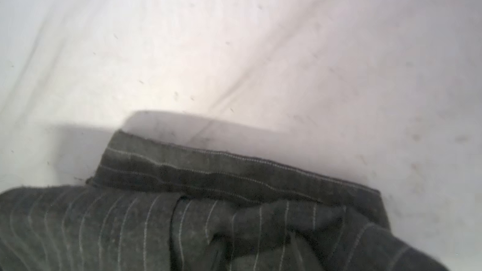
> In the approach direction, what's the distance between the fingertips and the cloth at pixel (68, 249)?
0.3in
> For alignment with the cloth, what lateral step should the arm take?
Options: left 3.8in | right 3.8in
left 3.8in
